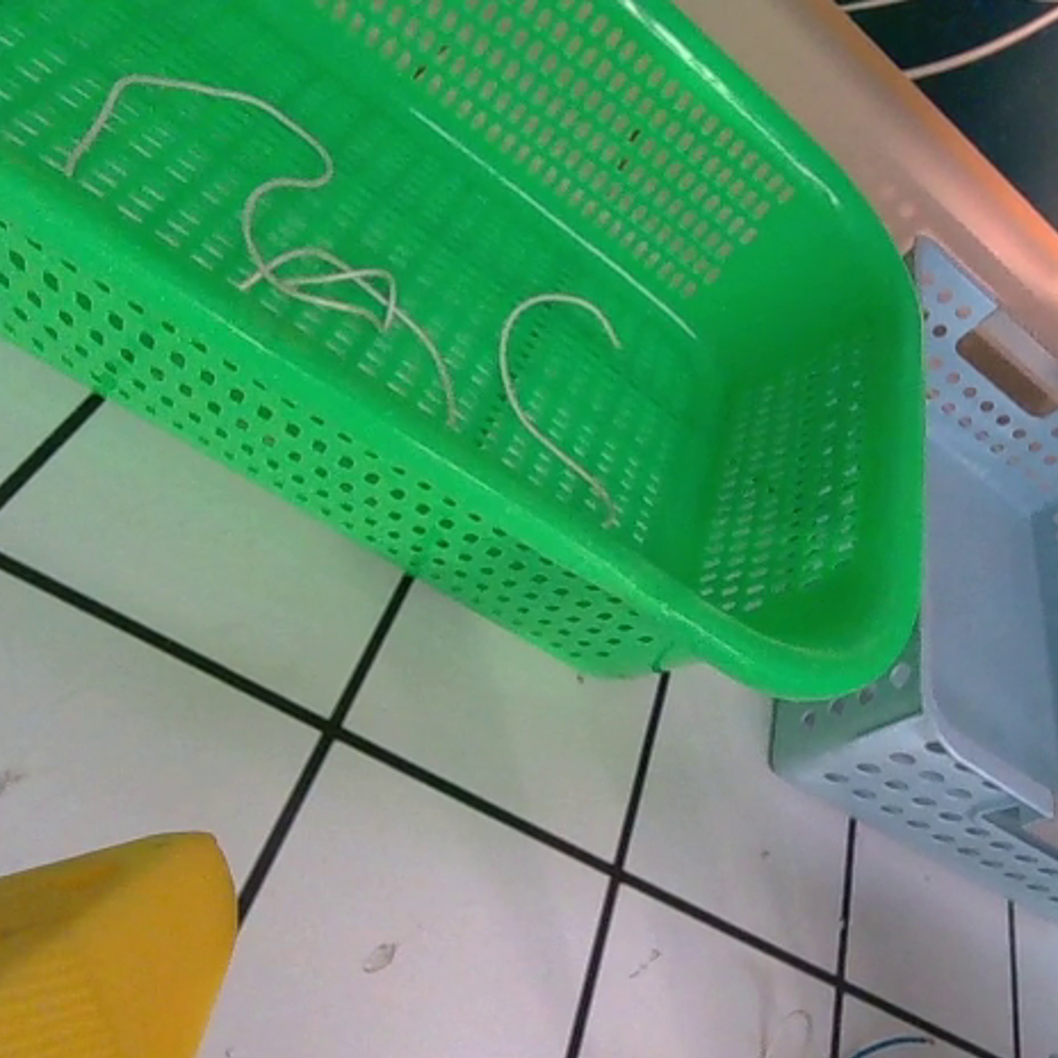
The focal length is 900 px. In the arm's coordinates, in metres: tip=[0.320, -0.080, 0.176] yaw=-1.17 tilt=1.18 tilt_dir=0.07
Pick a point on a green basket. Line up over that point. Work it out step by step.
Green basket: pixel (803, 454)
Spot straight below the gripper: (212, 1031)
Gap right in the picture ≈ 0.145 m
Gap up in the picture ≈ 0.205 m
Picture right, in the arm's axes = (cos(yaw), sin(yaw)) = (cos(-1.17), sin(-1.17)) = (0.390, -0.921)
Picture up, in the arm's axes = (-sin(yaw), cos(yaw)) = (0.921, 0.390)
Move = gap right × picture right + gap up × picture up = 0.145 × (0.390, -0.921) + 0.205 × (0.921, 0.390) = (0.245, -0.054) m
New position = tip + move = (0.320, -0.080) + (0.245, -0.054) = (0.565, -0.134) m
Length of the move = √(0.245² + (-0.054)²) = 0.251 m
Lined up before moving (within 0.02 m)? 0.251 ≥ 0.02, so no
